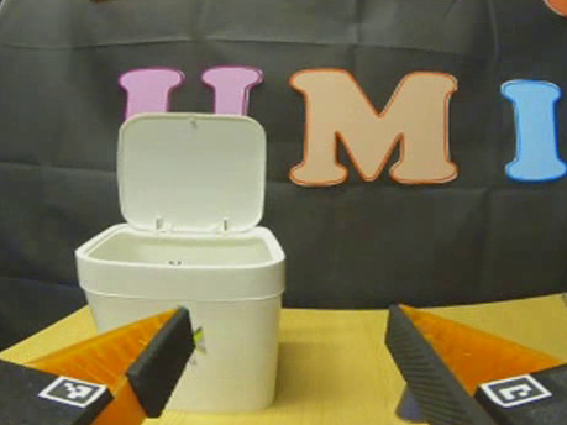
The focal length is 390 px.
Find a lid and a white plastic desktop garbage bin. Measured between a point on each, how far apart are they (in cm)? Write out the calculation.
Lid: at (193, 156), depth: about 50.7 cm
White plastic desktop garbage bin: at (188, 255), depth: about 51.1 cm
Offset across the image: about 15.7 cm
Depth offset = 51.1 - 50.7 = 0.4 cm
Distance = sqrt(offset across the image^2 + depth offset^2) = sqrt(15.7^2 + 0.4^2) = 15.7 cm
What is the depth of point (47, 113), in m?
0.792
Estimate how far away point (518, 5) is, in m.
0.773
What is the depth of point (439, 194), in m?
0.790
